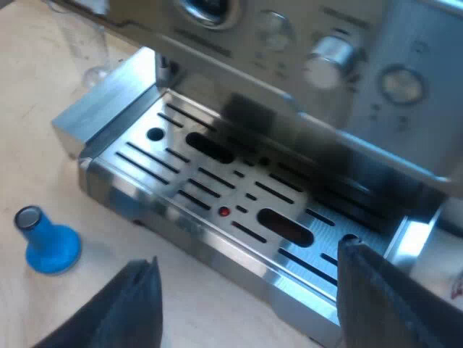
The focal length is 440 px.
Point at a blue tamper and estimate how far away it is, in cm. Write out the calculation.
Location: (45, 243)
Endpoints: (29, 265), (55, 223)
Apparent size = sqrt((55 - 29)^2 + (265 - 223)^2) = 49 px
True size ≈ 4.4 cm
Distance from the camera = focal length * true size / apparent size = 440 * 4.4 / 49 = 39.5 cm
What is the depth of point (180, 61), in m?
0.26
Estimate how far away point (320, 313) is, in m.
0.35
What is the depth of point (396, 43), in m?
0.17
